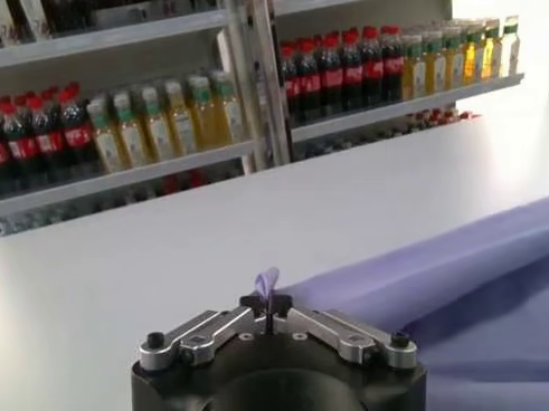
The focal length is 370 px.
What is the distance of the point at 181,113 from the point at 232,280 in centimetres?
80.3

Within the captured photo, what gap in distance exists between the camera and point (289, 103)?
1.113 meters

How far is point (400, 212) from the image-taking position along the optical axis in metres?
0.393

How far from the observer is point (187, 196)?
0.523 meters

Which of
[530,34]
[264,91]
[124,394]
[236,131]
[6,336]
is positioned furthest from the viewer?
[530,34]

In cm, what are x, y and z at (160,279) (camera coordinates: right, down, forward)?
(-10.7, 7.0, 33.7)

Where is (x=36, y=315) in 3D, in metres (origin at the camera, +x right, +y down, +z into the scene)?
(-0.213, 0.098, 0.309)

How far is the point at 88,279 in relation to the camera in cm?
35.3

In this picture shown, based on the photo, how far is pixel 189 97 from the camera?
1065 millimetres

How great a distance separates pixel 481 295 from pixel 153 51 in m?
1.264

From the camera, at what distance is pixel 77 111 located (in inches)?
36.85

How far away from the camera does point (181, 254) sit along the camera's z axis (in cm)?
37.6

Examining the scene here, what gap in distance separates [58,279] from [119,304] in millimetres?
101

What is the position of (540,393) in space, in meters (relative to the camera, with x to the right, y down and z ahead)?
(0.157, 0.112, 0.231)

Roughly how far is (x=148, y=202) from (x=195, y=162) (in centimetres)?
53.9

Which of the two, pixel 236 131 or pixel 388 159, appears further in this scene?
pixel 236 131

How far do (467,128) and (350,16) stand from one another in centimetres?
100.8

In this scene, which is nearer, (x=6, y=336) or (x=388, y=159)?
(x=6, y=336)

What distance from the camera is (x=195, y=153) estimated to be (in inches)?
41.33

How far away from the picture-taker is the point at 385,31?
3.913ft

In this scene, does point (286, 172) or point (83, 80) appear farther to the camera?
point (83, 80)

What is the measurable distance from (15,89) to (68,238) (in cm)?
99.8

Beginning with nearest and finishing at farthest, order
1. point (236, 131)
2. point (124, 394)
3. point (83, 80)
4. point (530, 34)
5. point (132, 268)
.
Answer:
point (124, 394) < point (132, 268) < point (236, 131) < point (83, 80) < point (530, 34)
